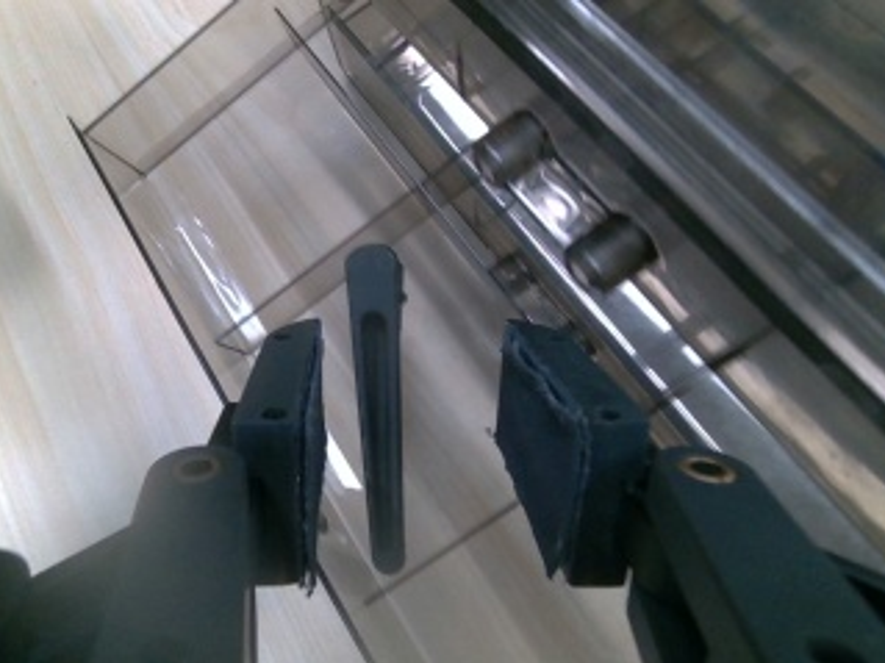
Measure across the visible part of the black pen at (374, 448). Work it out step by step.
True span ≈ 7.2 cm
Edges: (374, 245), (374, 564)
Apparent span = 564 − 245 = 319 px
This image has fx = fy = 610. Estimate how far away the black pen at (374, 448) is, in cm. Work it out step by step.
Depth = focal length × true span ÷ apparent span = 610 × 7.2 ÷ 319 = 13.8 cm
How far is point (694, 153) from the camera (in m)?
0.08
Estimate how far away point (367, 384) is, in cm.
13.3
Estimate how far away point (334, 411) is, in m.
0.19
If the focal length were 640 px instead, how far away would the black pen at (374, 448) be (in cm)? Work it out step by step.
Depth = focal length × true span ÷ apparent span = 640 × 7.2 ÷ 319 = 14.4 cm
